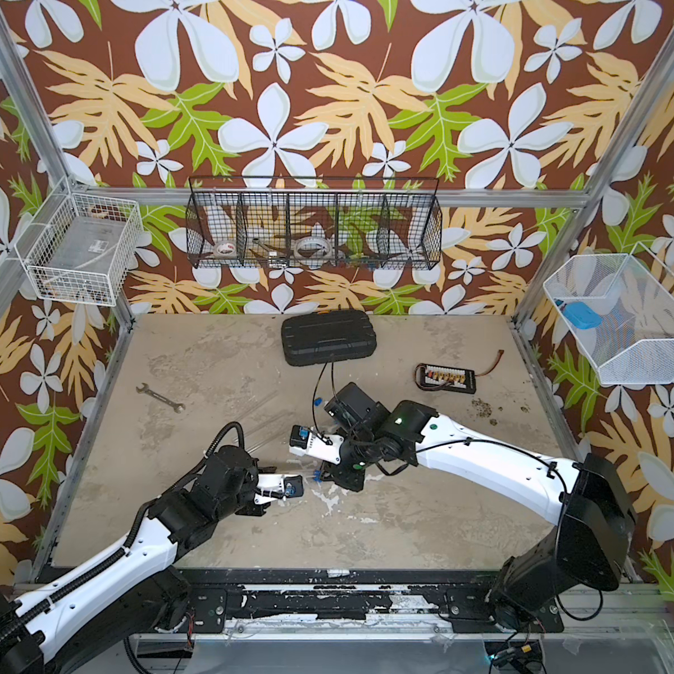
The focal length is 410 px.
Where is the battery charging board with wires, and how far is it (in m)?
(429, 376), 1.079 m
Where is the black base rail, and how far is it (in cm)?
(324, 602), 77.0 cm
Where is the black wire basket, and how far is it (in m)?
(262, 223), 1.018 m
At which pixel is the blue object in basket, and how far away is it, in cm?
(582, 316), 87.2 cm
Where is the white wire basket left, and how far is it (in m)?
(80, 245), 0.870 m
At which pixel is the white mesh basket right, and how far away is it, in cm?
(638, 326), 82.6 cm
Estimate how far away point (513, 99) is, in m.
0.810
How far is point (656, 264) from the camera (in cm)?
78.1
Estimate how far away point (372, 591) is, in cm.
78.6
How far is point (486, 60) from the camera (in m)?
0.760
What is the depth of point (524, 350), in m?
1.203
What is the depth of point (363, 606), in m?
0.764
